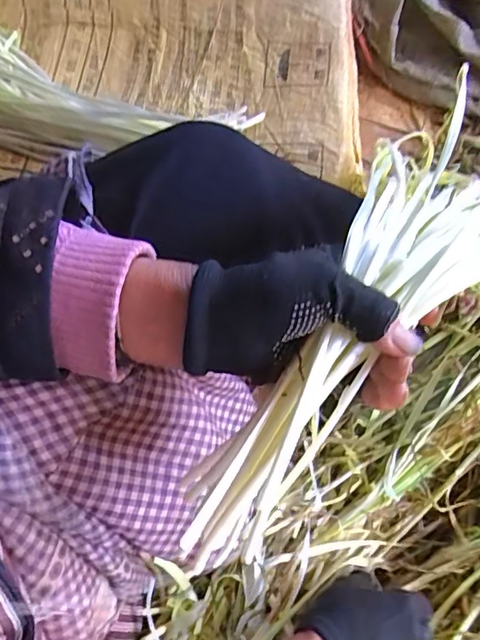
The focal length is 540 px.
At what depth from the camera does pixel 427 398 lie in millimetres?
546

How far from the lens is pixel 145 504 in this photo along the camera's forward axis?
0.360 metres

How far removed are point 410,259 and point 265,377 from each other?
10.2cm

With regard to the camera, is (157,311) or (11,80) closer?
(157,311)

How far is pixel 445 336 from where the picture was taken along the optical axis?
0.584 meters

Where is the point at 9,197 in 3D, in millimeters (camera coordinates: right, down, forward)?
(-122, -65, 297)

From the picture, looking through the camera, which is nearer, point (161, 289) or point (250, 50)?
point (161, 289)

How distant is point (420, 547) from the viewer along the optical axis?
1.774 feet

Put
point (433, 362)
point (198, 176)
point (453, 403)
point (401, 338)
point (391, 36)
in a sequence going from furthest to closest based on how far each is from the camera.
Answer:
point (391, 36) → point (433, 362) → point (453, 403) → point (198, 176) → point (401, 338)

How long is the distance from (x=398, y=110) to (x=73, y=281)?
0.669 meters

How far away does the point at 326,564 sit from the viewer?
1.655ft

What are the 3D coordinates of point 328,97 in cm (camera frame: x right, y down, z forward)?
(9.5, -23.6, 57.0)

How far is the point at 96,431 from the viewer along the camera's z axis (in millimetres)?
344

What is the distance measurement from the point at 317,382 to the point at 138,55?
475 millimetres

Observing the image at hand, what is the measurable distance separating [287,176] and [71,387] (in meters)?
0.209

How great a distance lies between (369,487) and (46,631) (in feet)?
0.984

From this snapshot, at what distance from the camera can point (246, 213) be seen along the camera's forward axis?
1.331 ft

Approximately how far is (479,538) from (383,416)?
0.480ft

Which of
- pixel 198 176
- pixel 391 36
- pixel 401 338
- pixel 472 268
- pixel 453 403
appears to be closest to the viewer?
pixel 401 338

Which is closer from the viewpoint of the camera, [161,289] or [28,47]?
[161,289]

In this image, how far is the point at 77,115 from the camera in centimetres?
54.4

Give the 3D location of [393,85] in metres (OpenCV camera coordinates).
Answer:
(0.225, -0.342, 0.781)

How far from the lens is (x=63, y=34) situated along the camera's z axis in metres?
0.613
